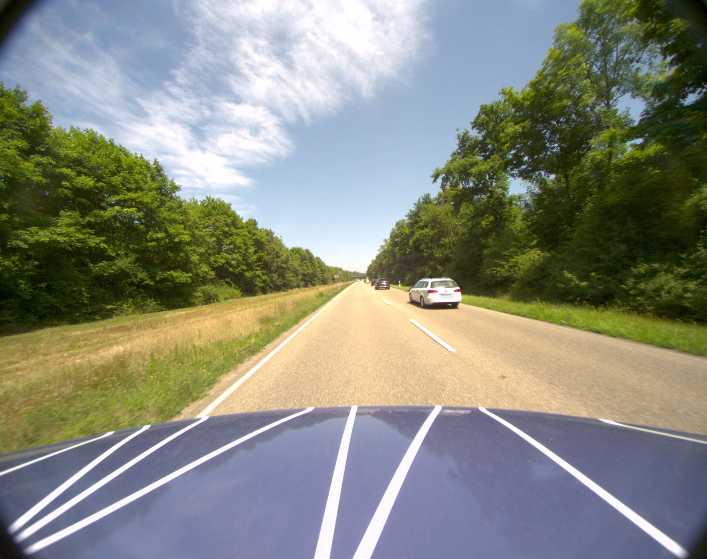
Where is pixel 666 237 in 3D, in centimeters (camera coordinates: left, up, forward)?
(-1071, 155, 853)

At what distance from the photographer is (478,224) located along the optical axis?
22595 mm

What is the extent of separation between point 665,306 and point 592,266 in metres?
3.47

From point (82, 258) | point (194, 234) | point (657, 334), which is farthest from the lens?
point (194, 234)

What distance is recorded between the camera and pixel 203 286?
25.0 meters

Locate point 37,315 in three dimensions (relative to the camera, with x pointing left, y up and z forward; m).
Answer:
(16.92, -1.80, 13.25)

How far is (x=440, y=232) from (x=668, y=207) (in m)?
24.6

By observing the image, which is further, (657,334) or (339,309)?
(339,309)

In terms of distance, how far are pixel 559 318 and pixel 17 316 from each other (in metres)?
24.4

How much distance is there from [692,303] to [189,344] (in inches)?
552

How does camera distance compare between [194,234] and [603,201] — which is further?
[194,234]

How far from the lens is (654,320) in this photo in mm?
8069

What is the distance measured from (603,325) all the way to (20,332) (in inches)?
926

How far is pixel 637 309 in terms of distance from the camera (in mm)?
8543

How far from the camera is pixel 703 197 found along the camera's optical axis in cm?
732

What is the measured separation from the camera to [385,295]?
22.6 m

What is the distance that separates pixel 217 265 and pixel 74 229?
14.7m

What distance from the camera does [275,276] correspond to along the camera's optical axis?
155 feet

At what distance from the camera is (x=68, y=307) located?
15.0 meters

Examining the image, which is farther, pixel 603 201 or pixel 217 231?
pixel 217 231

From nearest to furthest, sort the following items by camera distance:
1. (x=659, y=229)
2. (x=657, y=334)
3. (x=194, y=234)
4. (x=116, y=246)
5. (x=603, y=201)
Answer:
(x=657, y=334), (x=659, y=229), (x=603, y=201), (x=116, y=246), (x=194, y=234)

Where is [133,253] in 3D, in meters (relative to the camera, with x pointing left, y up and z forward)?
(16.34, 2.13, 18.33)

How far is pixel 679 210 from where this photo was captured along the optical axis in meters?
8.03
